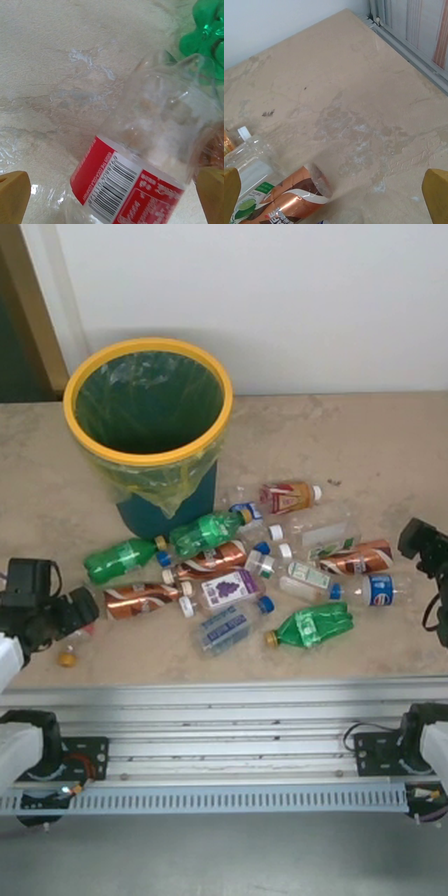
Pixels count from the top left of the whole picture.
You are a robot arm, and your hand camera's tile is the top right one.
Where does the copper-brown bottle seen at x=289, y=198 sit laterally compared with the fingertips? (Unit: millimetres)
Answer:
52 millimetres to the left.
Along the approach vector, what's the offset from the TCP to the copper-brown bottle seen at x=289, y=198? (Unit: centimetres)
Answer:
Close to 8 centimetres.
